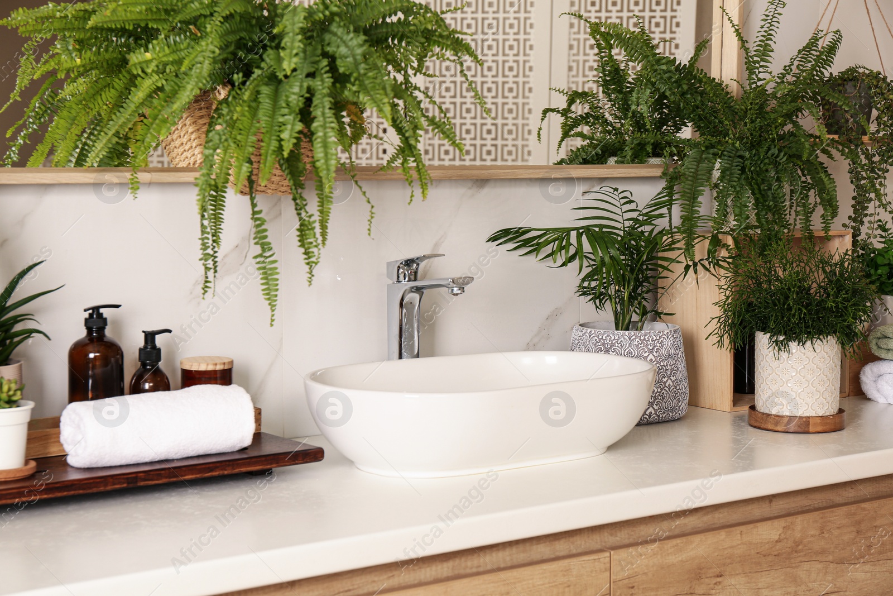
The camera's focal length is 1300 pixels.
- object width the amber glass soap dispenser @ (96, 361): 0.09 meters
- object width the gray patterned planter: 0.18 meters
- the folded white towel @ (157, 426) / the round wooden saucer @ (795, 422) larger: The folded white towel
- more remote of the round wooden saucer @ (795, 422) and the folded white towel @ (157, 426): The round wooden saucer
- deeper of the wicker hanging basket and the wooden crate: The wooden crate
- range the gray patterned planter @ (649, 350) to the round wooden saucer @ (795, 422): 0.28 meters
